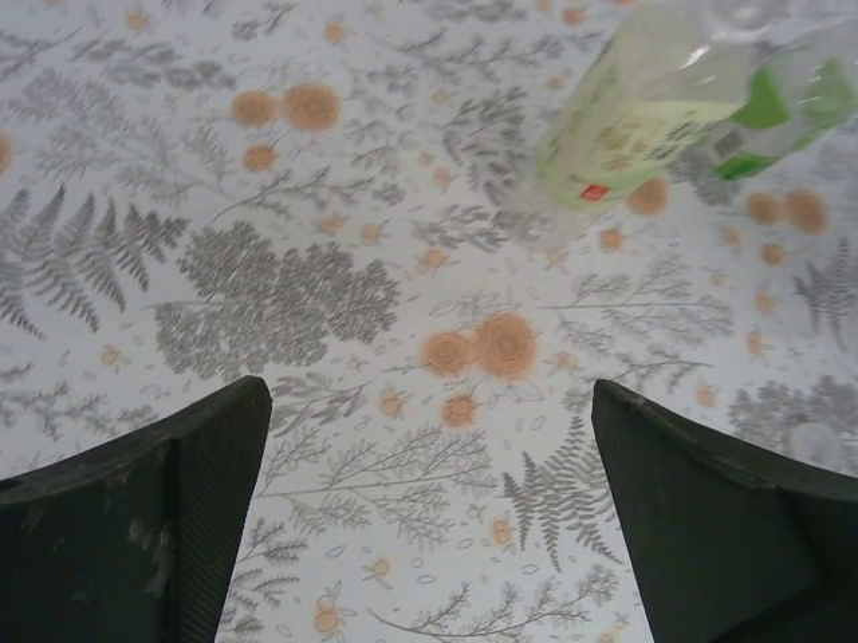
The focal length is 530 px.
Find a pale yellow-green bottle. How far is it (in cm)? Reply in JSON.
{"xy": [672, 74], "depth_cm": 21.4}
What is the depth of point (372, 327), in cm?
35.1
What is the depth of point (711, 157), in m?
0.394
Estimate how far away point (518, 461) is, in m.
0.348
